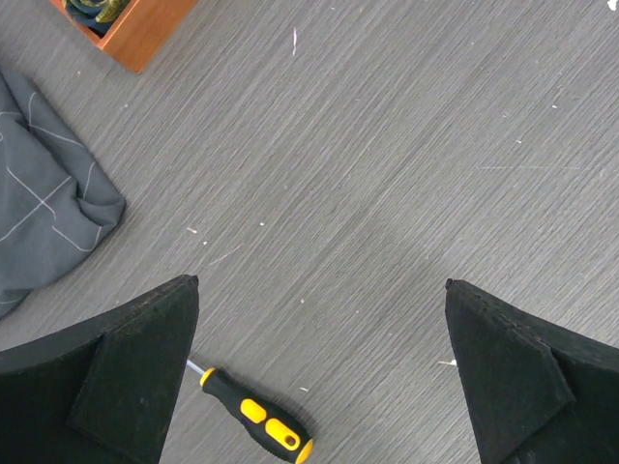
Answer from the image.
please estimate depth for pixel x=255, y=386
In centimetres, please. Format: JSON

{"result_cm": 34.3}

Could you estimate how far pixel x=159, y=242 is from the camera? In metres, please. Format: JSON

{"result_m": 0.384}

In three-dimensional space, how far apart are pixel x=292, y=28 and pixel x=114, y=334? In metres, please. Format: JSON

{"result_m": 0.336}

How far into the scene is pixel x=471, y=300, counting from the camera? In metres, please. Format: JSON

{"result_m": 0.120}

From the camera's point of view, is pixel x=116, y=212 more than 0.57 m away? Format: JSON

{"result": false}

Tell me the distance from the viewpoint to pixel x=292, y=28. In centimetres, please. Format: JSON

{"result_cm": 36.3}

